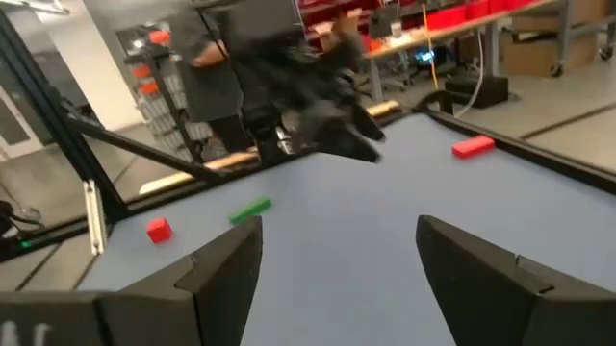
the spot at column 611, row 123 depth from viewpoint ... 193.8 centimetres
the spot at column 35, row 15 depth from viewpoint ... 362.0 centimetres
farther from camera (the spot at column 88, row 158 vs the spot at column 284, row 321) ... The spot at column 88, row 158
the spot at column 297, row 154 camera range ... 67.5 centimetres
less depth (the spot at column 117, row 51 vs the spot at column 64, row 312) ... The spot at column 64, row 312
